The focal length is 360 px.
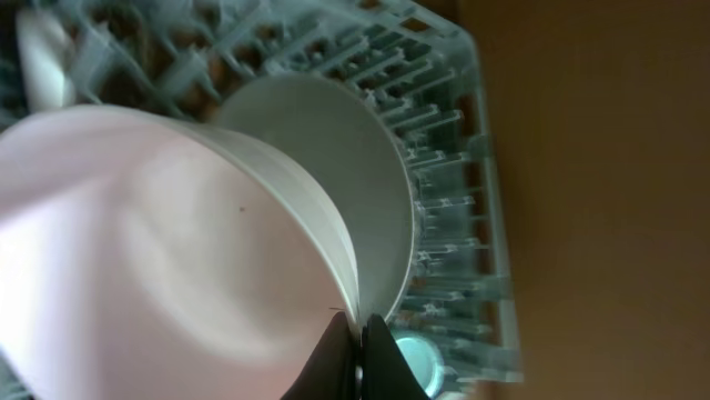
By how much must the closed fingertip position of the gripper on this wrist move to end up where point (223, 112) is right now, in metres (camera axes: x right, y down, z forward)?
(-0.091, -0.096, 0.160)

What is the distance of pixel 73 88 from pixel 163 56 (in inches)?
2.79

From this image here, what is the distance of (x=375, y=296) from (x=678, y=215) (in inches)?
15.36

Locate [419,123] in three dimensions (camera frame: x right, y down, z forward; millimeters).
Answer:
(96, -106, 507)

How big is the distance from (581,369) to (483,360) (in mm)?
132

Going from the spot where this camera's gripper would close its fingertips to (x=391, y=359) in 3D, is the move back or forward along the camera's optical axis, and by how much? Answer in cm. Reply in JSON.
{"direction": "back", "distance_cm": 2.8}

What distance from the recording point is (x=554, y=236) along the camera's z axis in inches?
18.46

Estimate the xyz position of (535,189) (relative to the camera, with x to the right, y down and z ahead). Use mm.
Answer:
(244, -13, 477)

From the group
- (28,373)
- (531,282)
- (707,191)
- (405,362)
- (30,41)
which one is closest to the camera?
(405,362)

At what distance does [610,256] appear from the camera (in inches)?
17.10

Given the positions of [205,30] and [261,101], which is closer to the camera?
[261,101]

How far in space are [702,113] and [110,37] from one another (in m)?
0.559

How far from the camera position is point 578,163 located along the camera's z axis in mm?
443

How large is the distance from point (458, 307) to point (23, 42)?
0.498 metres

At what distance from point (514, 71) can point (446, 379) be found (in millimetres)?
422

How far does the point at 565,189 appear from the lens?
0.455 m

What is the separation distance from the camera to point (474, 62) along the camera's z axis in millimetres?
490

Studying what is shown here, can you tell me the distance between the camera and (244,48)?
33.8 cm

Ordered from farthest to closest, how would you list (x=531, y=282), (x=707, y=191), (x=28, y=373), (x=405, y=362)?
(x=531, y=282), (x=707, y=191), (x=28, y=373), (x=405, y=362)

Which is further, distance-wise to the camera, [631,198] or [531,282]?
[531,282]

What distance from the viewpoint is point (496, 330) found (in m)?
0.478

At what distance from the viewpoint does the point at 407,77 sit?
0.509 m

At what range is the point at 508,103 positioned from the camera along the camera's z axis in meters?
0.496

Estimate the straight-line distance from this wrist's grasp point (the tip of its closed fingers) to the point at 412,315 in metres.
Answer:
0.398

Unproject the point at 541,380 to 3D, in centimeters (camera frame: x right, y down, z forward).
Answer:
(26.7, 25.4, 50.0)

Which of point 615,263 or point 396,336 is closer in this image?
point 396,336

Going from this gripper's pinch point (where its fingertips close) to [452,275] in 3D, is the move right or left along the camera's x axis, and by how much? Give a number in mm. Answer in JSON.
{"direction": "right", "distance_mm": 138}
